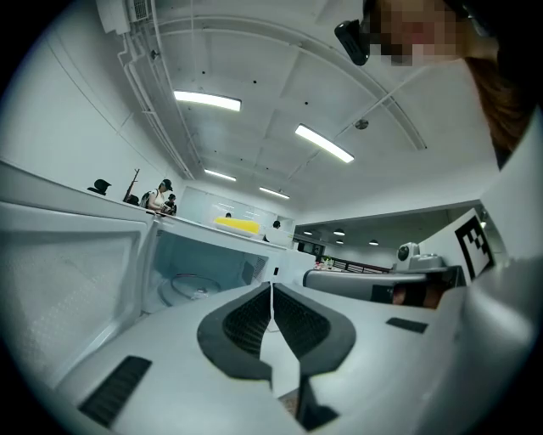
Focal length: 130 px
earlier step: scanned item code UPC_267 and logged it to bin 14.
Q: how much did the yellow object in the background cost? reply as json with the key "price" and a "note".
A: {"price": null, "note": "can't tell the price from the photo"}
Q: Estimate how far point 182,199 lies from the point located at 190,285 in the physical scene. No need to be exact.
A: Around 5.9 meters, point to point.
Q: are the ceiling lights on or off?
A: the ceiling lights are on.
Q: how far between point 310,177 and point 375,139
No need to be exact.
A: ~2.5 meters
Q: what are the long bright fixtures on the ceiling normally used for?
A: they're used to light up the room.
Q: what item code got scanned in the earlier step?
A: it was UPC_267
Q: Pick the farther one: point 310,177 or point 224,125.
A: Looks like point 310,177.
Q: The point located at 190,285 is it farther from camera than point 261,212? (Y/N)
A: N.
